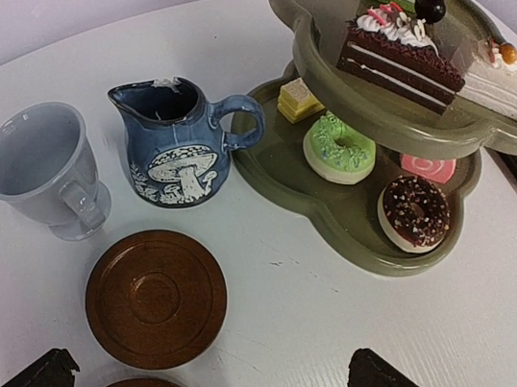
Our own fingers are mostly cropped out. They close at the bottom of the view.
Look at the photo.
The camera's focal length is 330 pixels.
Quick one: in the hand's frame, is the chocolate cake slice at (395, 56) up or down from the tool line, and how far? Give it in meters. The up/down move of the end effector in its own frame that lines it up with the chocolate cake slice at (395, 56) is 0.098 m up.
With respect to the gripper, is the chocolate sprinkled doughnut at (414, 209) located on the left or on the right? Confirmed: right.
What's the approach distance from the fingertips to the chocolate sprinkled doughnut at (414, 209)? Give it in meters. 0.152 m from the fingertips.
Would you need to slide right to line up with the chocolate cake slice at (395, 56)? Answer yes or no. yes
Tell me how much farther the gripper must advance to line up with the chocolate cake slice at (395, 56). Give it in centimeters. About 10.4 cm.
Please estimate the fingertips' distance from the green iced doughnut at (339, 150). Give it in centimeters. About 22.1 cm from the green iced doughnut at (339, 150).
